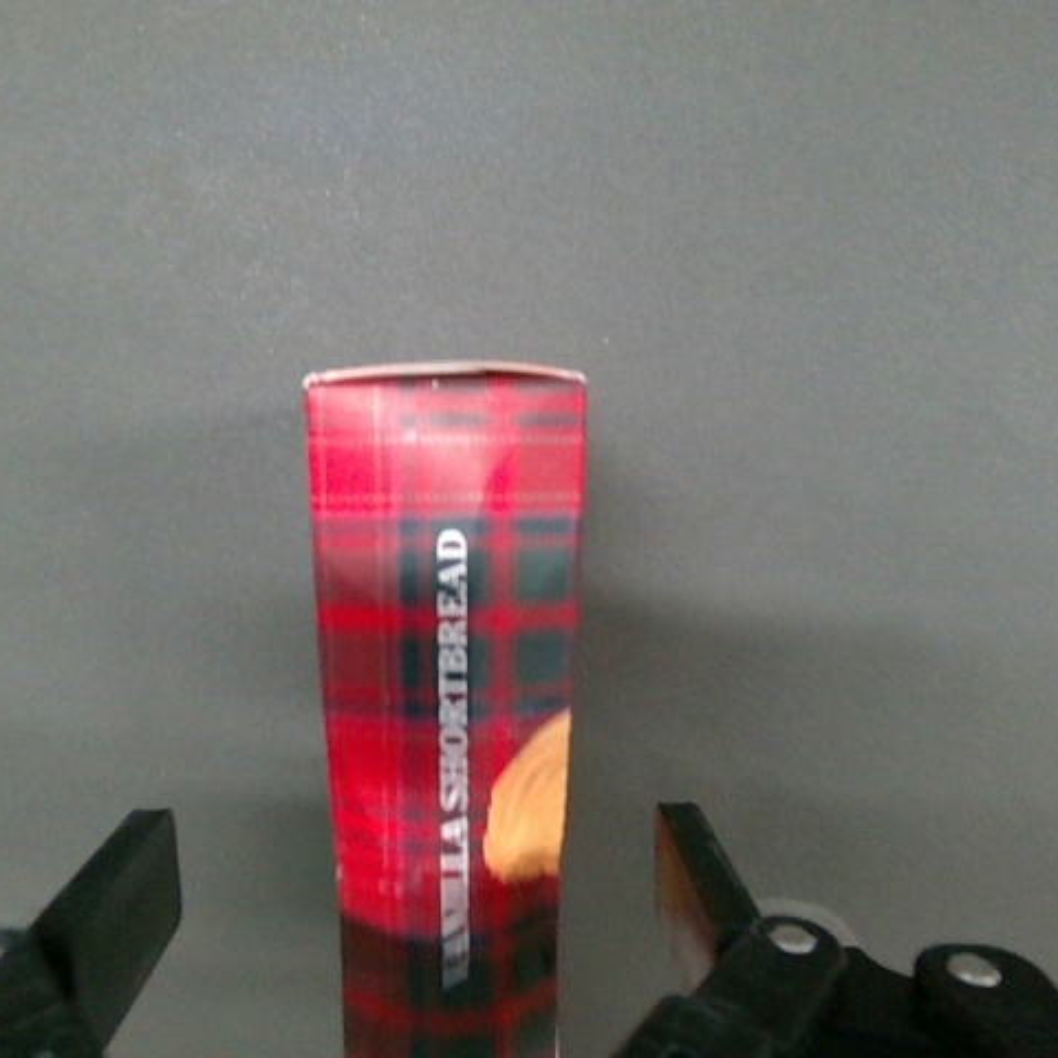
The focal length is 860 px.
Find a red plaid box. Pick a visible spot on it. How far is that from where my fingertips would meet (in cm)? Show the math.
Where the fingertips would meet: pixel (409, 814), depth ~ 16.3 cm
Red plaid box: pixel (446, 463), depth ~ 12.1 cm
Forward = object depth - fingertip depth = 12.1 - 16.3 = -4.2 cm
Right of the fingertips ~ 0.8 cm
Down from the fingertips ~ -6.3 cm
Total distance = sqrt(forward**2 + right**2 + down**2) = sqrt((-4.2)**2 + 0.8**2 + (-6.3)**2) = 7.6 cm
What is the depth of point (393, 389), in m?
0.120
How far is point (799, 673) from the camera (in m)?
0.233
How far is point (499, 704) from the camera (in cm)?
12.8
